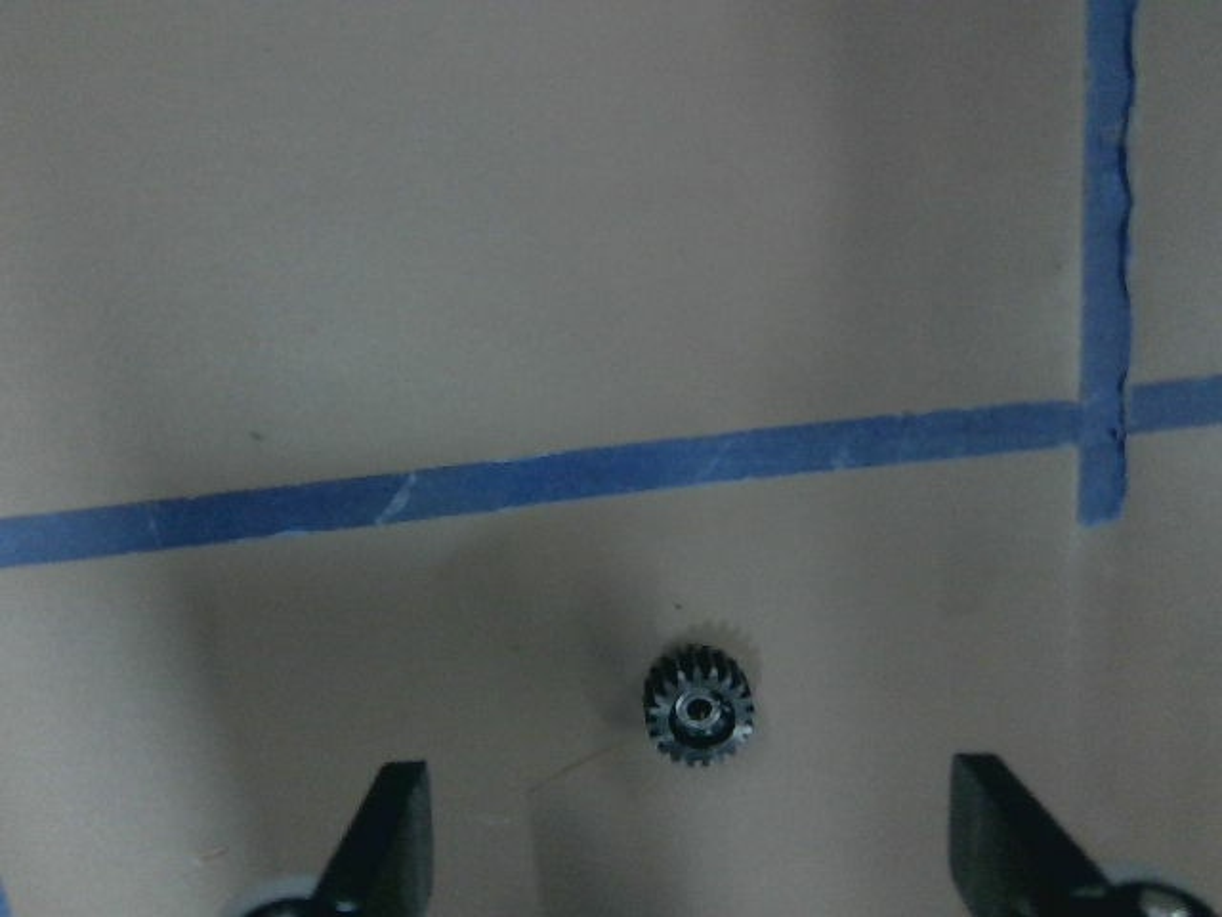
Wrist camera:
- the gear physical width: 0.9 in
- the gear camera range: 7.3 in
